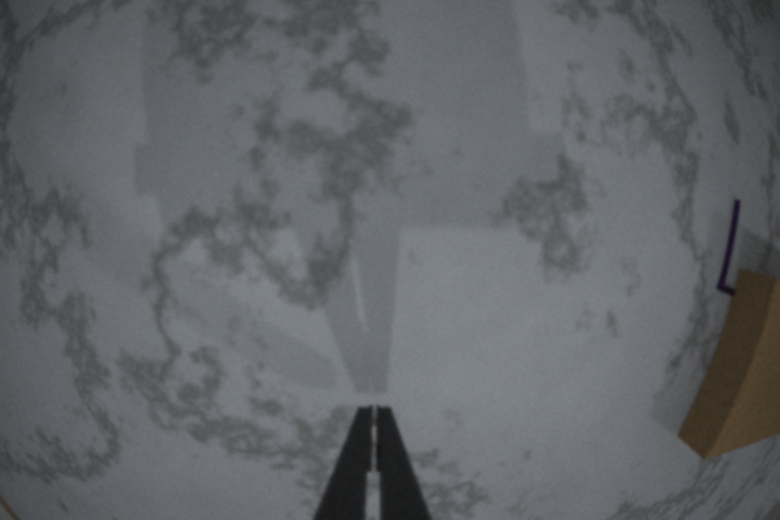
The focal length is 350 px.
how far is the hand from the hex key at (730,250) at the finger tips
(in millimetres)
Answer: Looks like 151 mm.
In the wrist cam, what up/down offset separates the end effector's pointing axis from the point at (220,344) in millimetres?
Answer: 17 mm up in the tool frame.
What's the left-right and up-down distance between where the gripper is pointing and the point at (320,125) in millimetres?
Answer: 15 mm left and 79 mm up to line up with the point at (320,125).
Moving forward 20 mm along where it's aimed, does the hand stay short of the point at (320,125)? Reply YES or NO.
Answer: NO
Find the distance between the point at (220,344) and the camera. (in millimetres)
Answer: 98 mm from the camera.
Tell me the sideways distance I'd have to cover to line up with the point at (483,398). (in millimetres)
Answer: Probably 34 mm right.
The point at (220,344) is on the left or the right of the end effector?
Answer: Left, no doubt.
